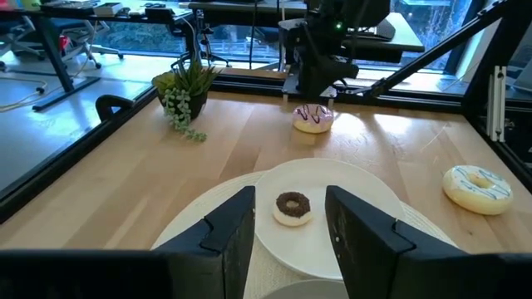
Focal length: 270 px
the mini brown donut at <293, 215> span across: 4.6 centimetres
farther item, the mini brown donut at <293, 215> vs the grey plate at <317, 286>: the mini brown donut
